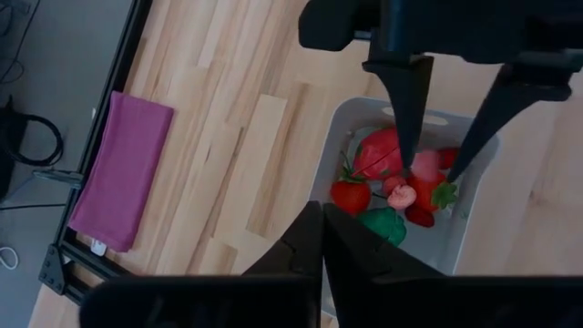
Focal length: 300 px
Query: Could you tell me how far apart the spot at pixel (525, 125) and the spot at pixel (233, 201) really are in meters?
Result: Roughly 0.341 metres.
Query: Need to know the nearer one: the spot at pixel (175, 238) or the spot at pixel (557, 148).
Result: The spot at pixel (557, 148).
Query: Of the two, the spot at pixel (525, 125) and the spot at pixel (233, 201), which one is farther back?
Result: The spot at pixel (233, 201).
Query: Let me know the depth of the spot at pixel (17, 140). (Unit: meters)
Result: Roughly 1.864 metres.
